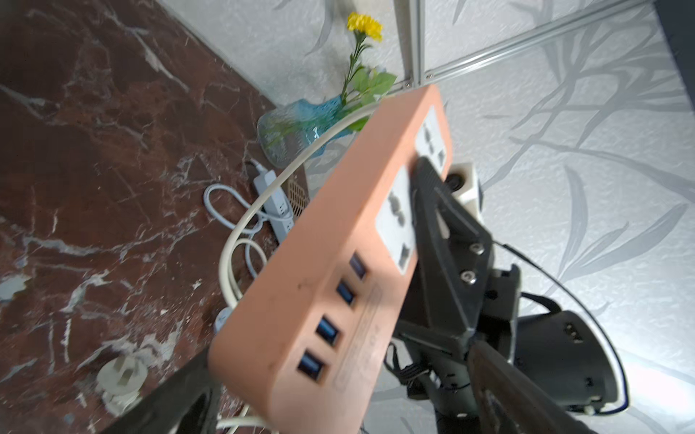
**What's the camera's distance to the spot at (81, 178)? Give it in cm.**
It's about 23.4 cm away.

**What's the camera's distance to the spot at (311, 112)? Give it in cm.**
It's about 51.7 cm away.

**What's the camera's distance to the spot at (268, 41)? Give it in cm.**
It's about 51.4 cm away.

**What's the camera's distance to the spot at (393, 204)? Give it in cm.**
It's about 10.6 cm away.

**What's the camera's distance to the spot at (346, 29)? Give it in cm.**
It's about 53.3 cm away.

**What's the camera's distance to the spot at (456, 302)? Give it in cm.**
It's about 11.1 cm away.

**Estimate the camera's range to the spot at (512, 218). Give it in cm.**
About 66.0 cm.

